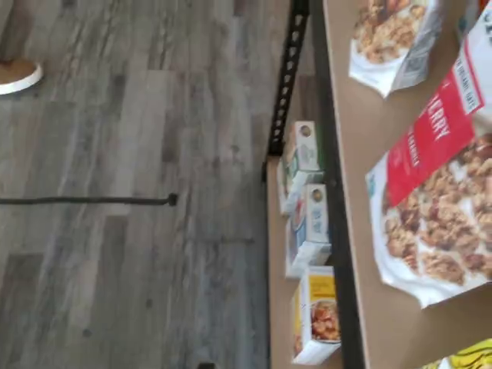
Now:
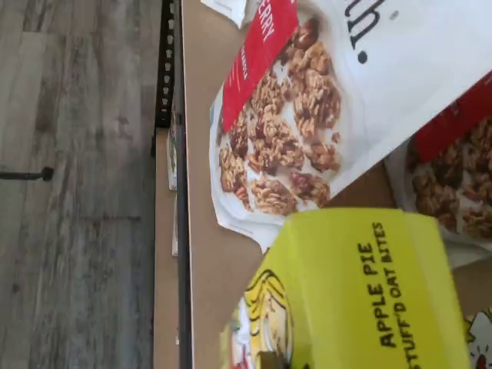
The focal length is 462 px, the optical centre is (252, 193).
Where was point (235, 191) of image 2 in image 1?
[403, 257]
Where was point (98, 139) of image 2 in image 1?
[214, 167]
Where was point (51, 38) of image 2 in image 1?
[172, 75]
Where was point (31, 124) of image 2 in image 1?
[158, 154]
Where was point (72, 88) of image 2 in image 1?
[191, 120]
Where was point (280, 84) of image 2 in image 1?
[458, 181]
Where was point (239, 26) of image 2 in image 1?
[384, 96]
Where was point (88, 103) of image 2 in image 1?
[205, 134]
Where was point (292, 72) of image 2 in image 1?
[471, 174]
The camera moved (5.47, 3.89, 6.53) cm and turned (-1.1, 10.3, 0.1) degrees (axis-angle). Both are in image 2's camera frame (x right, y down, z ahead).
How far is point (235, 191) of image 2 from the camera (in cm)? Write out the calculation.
In image 1: (403, 257)
Lens distortion: small
Without the rotation = (403, 257) rotated by (1.1, -10.3, -0.1) degrees = (315, 245)
Parallax in x = 315 - 235 = 80 px
Pixels from centre = 315 - 252 = 63 px
Depth = (focal length * move right - pixels from centre * move ahead) / parallax = (462 * 5.47 - 63 * 6.53) / 80 = (2527.14 - 411.39) / 80 = 2115.75 / 80 = 26.4 cm
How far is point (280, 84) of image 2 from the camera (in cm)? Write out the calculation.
In image 1: (458, 181)
Lens distortion: small
Without the rotation = (458, 181) rotated by (1.1, -10.3, -0.1) degrees = (365, 173)
Parallax in y = 173 - 84 = 89 px
Pixels from centre = 173 - 193 = -20 px
Depth = (focal length * move down - pixels from centre * move ahead) / parallax = (462 * 3.89 - (-20) * 6.53) / 89 = (1797.18 - (-130.6)) / 89 = 1927.78 / 89 = 21.7 cm
